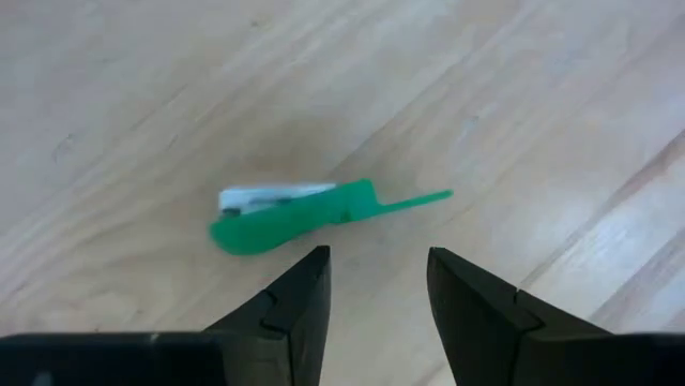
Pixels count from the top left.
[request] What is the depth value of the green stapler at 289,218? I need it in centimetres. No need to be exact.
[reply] about 11 centimetres
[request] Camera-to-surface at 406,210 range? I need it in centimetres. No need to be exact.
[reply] about 12 centimetres
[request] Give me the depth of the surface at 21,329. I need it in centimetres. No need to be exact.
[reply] about 10 centimetres
